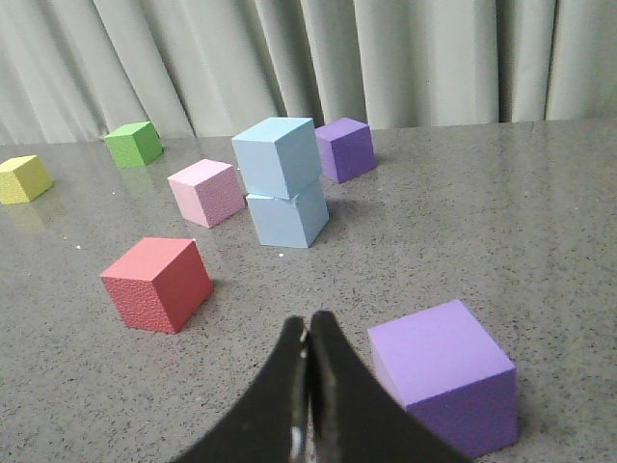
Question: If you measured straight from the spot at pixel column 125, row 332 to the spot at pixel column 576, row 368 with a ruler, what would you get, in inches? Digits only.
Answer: 14.5

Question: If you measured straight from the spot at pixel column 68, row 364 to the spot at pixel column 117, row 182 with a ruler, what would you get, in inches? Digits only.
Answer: 16.9

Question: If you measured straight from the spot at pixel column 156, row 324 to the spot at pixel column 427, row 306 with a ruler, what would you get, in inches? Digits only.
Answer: 9.4

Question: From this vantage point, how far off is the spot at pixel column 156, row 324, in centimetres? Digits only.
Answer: 42.9

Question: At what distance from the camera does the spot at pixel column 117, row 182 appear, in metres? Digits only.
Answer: 0.793

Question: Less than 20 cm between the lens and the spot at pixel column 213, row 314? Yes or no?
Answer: No

